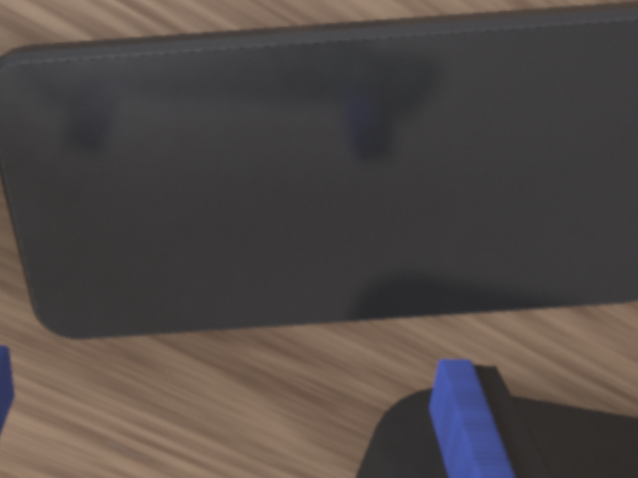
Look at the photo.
How far ahead along the tool axis is the phone from the TCP?
[a] 24 mm
[b] 50 mm
Answer: [b]
how far ahead along the gripper direction is the spot at pixel (84, 450)
[a] 32 mm
[b] 57 mm
Answer: [b]
Lining up with the phone — what's the left/right and up/down move for the gripper?
[a] left: 27 mm, up: 16 mm
[b] right: 27 mm, up: 16 mm
Answer: [b]
Is the spot at pixel (429, 103) positioned less than 140 mm from the arm's fingertips?
[a] No
[b] Yes
Answer: [b]
In the picture from the camera on the wrist, what's the up/down difference between the spot at pixel (84, 450) and the gripper's direction line?
[a] up: 78 mm
[b] down: 78 mm
Answer: [b]
